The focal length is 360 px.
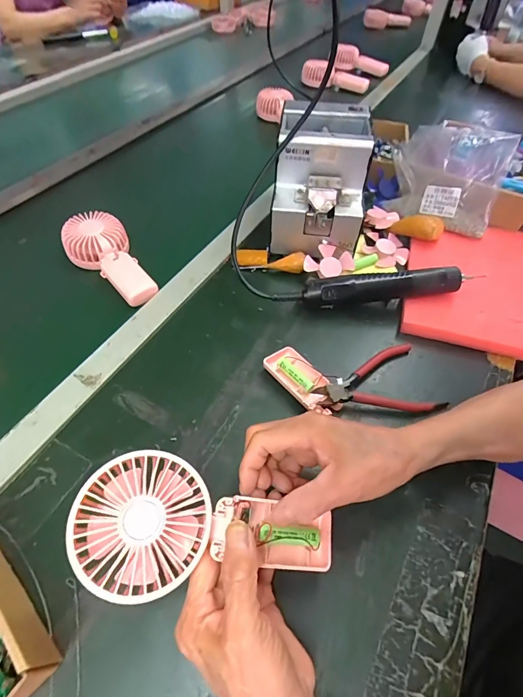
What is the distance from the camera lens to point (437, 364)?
43.6 cm

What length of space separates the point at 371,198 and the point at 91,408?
533mm

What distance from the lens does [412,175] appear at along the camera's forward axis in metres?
0.565

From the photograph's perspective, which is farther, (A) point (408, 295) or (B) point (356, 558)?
(A) point (408, 295)

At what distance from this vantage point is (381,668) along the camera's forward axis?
10.54 inches

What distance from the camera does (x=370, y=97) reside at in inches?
32.62

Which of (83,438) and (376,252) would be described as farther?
(376,252)

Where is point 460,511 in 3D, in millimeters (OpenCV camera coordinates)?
(183, 150, 334)

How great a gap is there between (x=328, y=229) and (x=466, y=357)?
0.240m

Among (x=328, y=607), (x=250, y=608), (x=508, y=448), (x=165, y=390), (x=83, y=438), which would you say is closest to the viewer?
(x=250, y=608)

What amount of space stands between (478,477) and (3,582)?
0.411m

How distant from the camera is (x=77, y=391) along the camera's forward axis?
0.398 meters

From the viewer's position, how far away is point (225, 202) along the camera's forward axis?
3.993ft

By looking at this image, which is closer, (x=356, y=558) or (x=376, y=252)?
(x=356, y=558)

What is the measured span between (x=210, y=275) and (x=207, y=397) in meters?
0.193

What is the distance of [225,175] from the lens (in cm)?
115.5

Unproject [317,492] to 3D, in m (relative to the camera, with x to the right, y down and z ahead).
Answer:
(0.039, 0.101, 0.253)

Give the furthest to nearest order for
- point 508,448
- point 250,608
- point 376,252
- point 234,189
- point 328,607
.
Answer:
point 234,189
point 376,252
point 508,448
point 328,607
point 250,608

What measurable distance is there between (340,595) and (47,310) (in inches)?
27.31

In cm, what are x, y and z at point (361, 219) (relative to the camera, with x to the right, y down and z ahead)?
(13.2, -17.1, 47.9)

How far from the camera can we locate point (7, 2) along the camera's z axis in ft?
3.597

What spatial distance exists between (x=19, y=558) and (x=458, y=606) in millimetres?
361

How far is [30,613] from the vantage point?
0.895 ft
